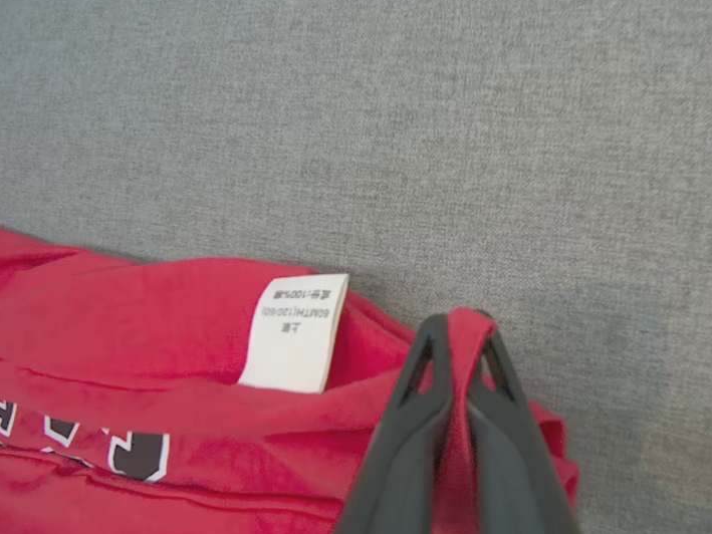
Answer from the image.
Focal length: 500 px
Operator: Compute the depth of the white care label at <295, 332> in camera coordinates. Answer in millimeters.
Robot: Looks like 127 millimeters.
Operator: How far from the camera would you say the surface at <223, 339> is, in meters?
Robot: The surface at <223, 339> sits about 0.153 meters away.
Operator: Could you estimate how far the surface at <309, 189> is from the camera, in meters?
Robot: 0.165 meters or so.
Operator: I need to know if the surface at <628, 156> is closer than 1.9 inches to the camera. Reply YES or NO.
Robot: NO
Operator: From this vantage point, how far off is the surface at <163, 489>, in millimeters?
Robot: Roughly 167 millimeters.
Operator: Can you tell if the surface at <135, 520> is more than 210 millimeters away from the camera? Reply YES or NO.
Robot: NO
